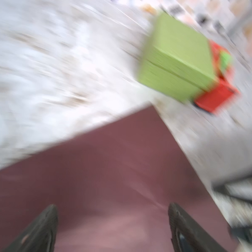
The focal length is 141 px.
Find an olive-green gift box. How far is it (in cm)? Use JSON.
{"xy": [176, 59], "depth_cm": 24.4}
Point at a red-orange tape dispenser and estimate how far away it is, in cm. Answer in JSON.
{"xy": [217, 96], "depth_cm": 29.5}
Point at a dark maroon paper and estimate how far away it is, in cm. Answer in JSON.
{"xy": [89, 174], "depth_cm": 19.4}
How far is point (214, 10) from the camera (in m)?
0.534
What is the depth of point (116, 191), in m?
0.198
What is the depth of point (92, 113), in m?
0.233
